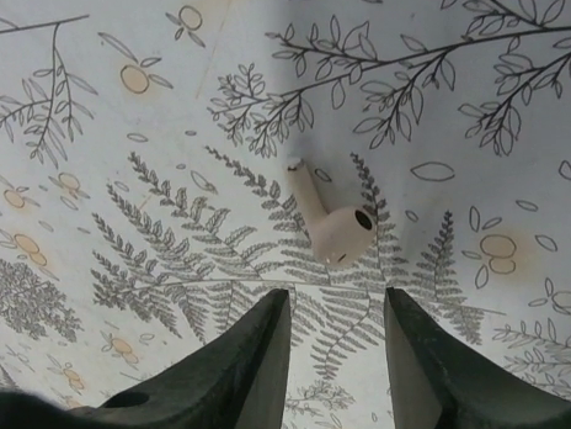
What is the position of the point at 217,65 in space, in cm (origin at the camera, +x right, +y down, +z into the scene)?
(-1.7, -3.7, 13.6)

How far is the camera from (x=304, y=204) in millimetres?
146

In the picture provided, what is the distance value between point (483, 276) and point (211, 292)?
9.7cm

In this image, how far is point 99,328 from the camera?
0.243 meters

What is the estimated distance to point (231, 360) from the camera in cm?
9.2

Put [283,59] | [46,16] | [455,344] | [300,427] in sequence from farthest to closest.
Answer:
[300,427]
[46,16]
[283,59]
[455,344]

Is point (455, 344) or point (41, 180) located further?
point (41, 180)

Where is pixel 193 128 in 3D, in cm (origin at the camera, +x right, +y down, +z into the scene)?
(-2.5, -2.3, 15.1)

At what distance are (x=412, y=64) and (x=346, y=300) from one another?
81 mm

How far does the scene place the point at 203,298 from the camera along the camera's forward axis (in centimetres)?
19.8

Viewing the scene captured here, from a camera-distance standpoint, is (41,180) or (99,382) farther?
(99,382)

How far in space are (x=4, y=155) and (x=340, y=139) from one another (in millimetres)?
125

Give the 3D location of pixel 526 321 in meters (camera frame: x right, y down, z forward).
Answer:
(0.068, 0.030, 0.143)

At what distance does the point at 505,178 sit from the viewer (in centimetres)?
12.1

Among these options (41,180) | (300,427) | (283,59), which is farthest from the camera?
(300,427)

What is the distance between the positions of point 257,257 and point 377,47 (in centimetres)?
8.1

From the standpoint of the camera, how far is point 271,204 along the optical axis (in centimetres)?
15.6

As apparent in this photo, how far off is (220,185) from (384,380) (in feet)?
0.295

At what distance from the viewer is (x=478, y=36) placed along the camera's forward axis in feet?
0.346

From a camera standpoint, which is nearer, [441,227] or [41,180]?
[441,227]

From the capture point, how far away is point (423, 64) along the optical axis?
0.372 ft

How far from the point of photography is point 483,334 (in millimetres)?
153

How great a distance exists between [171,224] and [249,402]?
10.3cm
